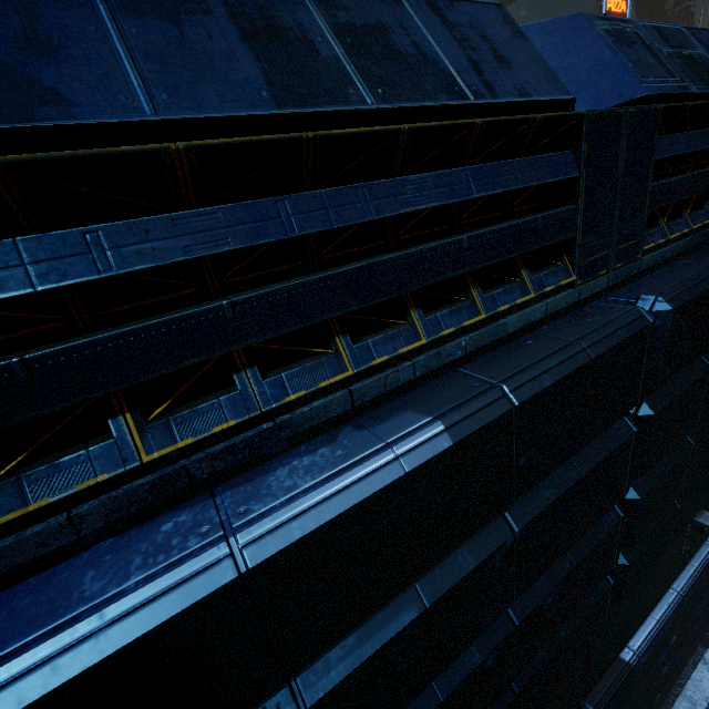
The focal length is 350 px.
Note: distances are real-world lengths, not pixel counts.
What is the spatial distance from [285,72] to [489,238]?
1.36 metres

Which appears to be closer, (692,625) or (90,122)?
(90,122)

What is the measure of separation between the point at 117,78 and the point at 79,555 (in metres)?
1.77

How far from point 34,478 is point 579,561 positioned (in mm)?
3713

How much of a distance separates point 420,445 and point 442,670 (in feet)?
5.42

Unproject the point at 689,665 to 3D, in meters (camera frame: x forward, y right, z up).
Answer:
(9.69, 9.16, -8.49)

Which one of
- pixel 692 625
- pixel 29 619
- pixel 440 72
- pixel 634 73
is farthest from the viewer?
pixel 692 625

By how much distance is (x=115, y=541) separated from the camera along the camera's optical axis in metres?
1.40

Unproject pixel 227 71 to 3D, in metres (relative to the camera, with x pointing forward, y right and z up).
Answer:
(1.43, -0.51, 1.15)

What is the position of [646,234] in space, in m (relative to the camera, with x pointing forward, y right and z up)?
(3.18, 2.62, 1.08)

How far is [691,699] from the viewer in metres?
9.09

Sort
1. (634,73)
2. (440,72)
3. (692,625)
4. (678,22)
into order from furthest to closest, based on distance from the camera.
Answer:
(678,22)
(692,625)
(634,73)
(440,72)

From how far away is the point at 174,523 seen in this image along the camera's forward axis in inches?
56.2

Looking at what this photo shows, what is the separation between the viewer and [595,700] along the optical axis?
16.7ft

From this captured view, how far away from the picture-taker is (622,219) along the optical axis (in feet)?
9.24

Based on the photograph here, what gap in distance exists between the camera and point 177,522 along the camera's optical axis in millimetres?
1431

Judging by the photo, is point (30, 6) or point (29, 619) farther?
point (30, 6)

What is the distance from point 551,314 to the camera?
2617 millimetres

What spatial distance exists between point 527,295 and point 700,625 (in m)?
10.3

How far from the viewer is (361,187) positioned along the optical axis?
1.68 metres

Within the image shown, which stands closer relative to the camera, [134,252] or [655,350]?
[134,252]

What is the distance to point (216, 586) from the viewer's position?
4.04 feet

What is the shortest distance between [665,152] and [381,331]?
120 inches
